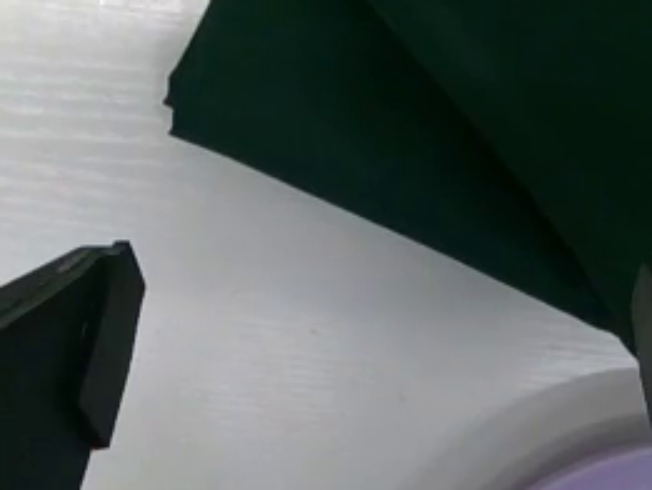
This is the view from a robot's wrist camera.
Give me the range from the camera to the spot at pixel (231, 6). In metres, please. 0.300
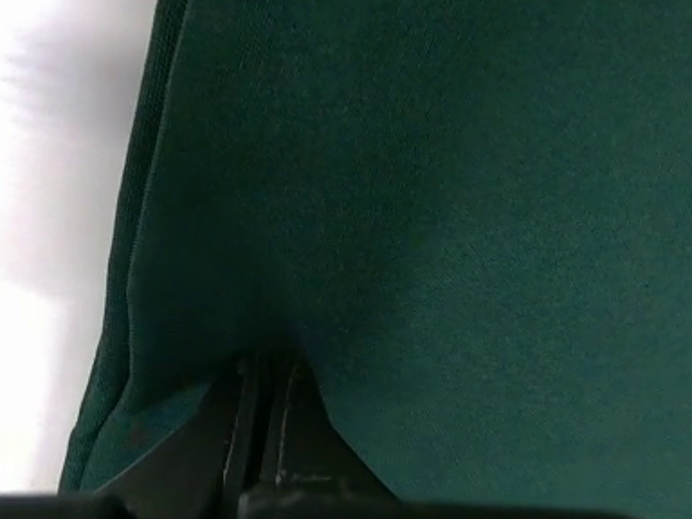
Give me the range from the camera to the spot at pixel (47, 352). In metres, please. 0.136
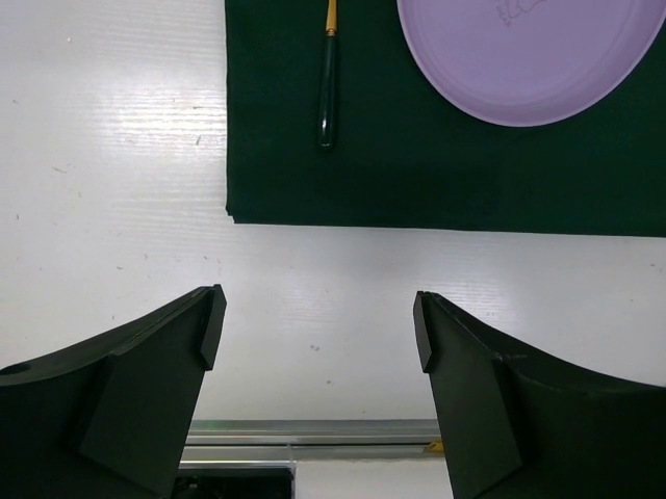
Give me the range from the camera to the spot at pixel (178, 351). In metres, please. 0.116
